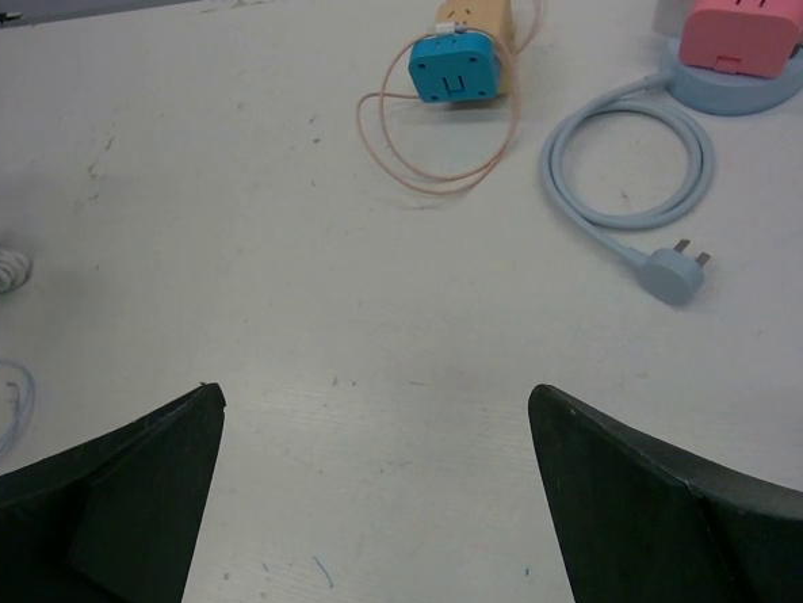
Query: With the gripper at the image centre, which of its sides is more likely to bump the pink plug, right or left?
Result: Right
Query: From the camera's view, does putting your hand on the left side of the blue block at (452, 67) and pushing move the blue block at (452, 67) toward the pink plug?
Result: Yes
